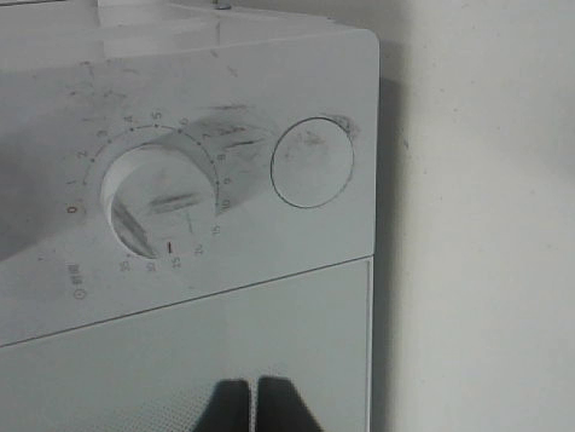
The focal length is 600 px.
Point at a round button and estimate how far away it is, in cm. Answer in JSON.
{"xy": [314, 162], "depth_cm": 23.3}
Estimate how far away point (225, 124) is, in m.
0.215
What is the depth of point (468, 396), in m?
0.246
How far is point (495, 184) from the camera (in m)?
0.205
